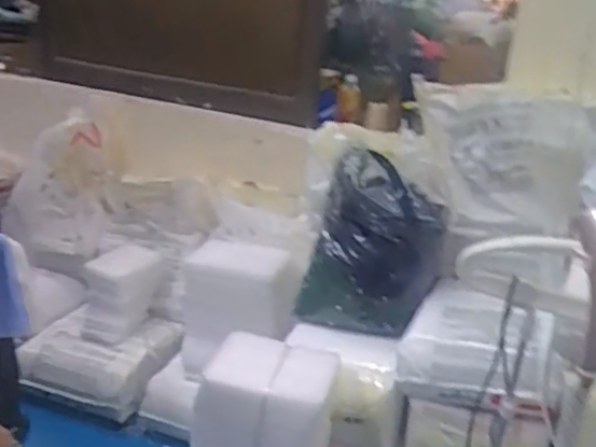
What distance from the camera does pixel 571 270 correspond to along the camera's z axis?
55.79 inches

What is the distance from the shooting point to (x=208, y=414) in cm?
141.3

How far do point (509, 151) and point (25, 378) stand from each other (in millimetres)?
1515

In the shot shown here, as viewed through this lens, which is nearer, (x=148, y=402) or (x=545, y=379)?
(x=545, y=379)

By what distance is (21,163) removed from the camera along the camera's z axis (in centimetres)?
237.2

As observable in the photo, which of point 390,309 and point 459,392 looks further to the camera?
point 390,309

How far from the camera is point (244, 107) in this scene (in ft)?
7.523

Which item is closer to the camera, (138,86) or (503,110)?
(503,110)

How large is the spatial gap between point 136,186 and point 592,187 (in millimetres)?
1430

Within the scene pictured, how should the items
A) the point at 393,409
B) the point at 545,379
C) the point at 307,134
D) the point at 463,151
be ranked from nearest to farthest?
1. the point at 545,379
2. the point at 393,409
3. the point at 463,151
4. the point at 307,134

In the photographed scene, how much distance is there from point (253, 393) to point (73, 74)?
64.89 inches

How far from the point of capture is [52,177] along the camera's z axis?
237.4cm

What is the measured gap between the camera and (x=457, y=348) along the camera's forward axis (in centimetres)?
153.1

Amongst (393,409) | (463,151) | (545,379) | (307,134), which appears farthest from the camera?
(307,134)

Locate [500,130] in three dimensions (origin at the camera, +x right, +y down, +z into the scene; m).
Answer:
(0.514, -0.235, 1.649)

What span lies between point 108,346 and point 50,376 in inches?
7.22

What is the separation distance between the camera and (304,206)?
6.696 feet

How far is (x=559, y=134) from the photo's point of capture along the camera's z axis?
5.503 ft

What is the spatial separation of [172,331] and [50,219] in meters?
0.561

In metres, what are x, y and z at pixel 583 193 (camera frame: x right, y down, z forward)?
(0.605, -0.064, 1.374)

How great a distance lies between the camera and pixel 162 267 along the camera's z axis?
207.8 cm

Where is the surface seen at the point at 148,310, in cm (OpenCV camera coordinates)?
(-47.5, 27.7, 205.7)

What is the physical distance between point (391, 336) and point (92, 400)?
0.913 meters
